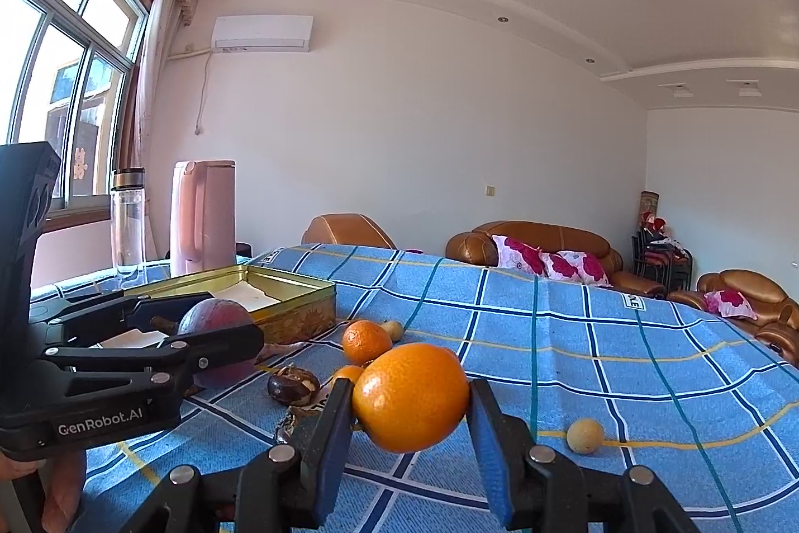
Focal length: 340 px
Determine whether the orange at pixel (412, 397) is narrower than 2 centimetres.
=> nope
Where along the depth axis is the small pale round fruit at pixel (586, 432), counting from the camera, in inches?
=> approx. 7.8 inches
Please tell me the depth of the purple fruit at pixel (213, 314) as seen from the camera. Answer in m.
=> approx. 0.154 metres
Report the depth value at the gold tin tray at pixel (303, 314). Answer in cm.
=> approx. 36.1 centimetres
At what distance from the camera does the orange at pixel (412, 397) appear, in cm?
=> approx. 10.0 centimetres
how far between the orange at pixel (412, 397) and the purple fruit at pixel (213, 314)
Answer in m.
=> approx. 0.116 metres
